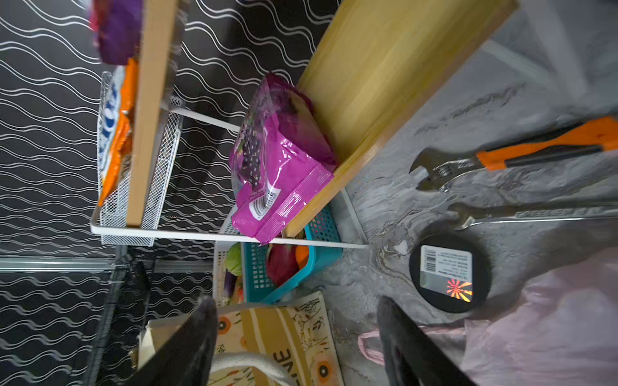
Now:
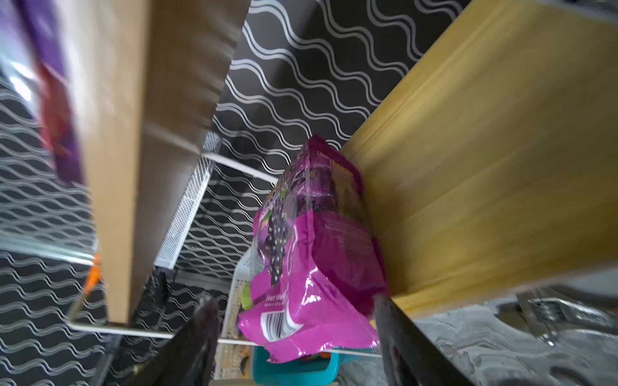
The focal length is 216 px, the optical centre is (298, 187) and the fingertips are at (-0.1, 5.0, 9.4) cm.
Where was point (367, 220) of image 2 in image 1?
[320, 125]
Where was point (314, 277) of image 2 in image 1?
[283, 146]
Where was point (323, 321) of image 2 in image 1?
[294, 179]
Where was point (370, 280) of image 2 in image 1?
[326, 149]
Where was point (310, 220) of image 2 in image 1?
[275, 118]
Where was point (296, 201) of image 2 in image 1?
[262, 115]
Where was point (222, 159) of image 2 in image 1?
[189, 114]
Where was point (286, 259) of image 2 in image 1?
[261, 158]
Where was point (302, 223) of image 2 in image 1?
[269, 123]
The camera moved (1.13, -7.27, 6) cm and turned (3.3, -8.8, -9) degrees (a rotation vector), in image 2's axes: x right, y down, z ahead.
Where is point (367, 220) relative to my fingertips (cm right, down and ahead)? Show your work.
Same point in image 1: (320, 125)
Lens distortion: small, but non-square pixels can throw off triangulation
Depth ≈ 18.7 cm
Right of the camera ≈ 6.0 cm
Down from the camera ≈ 2.7 cm
From the fingertips = (right, down, depth) − fingertips = (6.0, 2.7, 18.7) − (-0.1, 5.0, 9.4) = (6.1, -2.3, 9.3) cm
Between the fingers? no
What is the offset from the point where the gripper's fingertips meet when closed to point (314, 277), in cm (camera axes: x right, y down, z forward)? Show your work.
Same point in image 1: (283, 146)
Lens distortion: small, but non-square pixels can throw off triangulation
Depth ≈ 12.7 cm
Right of the camera ≈ 1.0 cm
Down from the camera ≈ 5.0 cm
From the fingertips = (right, down, depth) − fingertips = (1.0, 5.0, 12.7) − (-0.1, 5.0, 9.4) = (1.1, 0.0, 3.3) cm
Between the fingers? no
